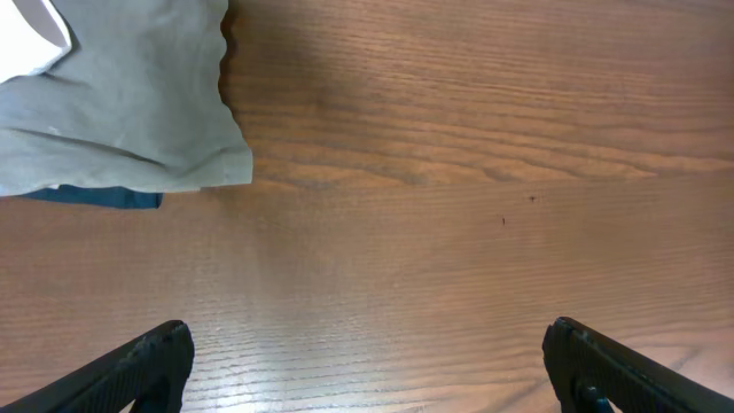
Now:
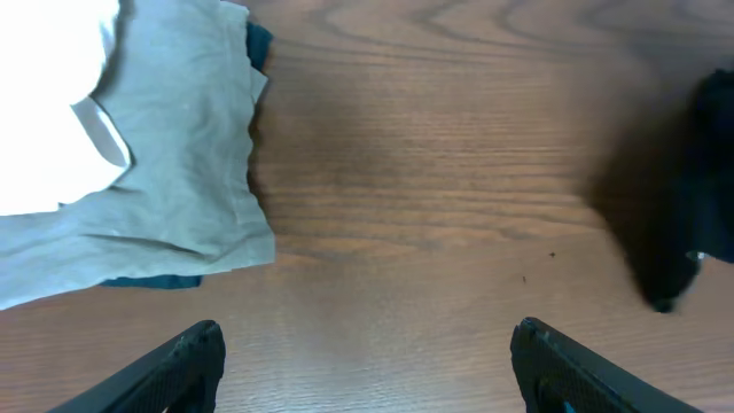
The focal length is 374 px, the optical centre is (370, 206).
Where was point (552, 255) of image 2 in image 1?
[532, 198]
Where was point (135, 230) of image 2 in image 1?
[81, 130]
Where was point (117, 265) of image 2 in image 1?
[60, 170]
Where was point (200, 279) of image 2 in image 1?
[159, 198]
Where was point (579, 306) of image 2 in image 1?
[551, 250]
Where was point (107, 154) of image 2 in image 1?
[40, 28]
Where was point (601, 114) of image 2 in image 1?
[593, 60]
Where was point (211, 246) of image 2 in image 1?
[178, 157]
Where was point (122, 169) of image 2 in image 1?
[61, 50]
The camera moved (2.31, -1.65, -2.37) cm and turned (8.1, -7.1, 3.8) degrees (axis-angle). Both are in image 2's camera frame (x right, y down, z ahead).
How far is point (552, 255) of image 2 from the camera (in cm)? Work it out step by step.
Match in image 1: (532, 198)
Lens distortion: small
With the camera's turn undone = (532, 198) rotated by (-8.1, 7.1, -3.8) degrees = (592, 239)
Parallax in x = 592 - 552 = 40 px
Pixels from centre = 592 - 370 = 222 px
Depth = (focal length · move right - pixels from centre · move ahead) / parallax = (374 · 2.31 - 222 · (-2.37)) / 40 = (863.94 - (-526.14)) / 40 = 1390.08 / 40 = 34.8 cm
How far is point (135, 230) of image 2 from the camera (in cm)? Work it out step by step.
Match in image 1: (81, 130)
Lens distortion: small
With the camera's turn undone = (81, 130) rotated by (-8.1, 7.1, -3.8) degrees = (150, 204)
Parallax in y = 204 - 230 = -26 px
Pixels from centre = 204 - 206 = -2 px
Depth = (focal length · move down - pixels from centre · move ahead) / parallax = (374 · (-1.65) - (-2) · (-2.37)) / (-26) = (-617.1 - 4.74) / (-26) = -621.84 / (-26) = 23.9 cm
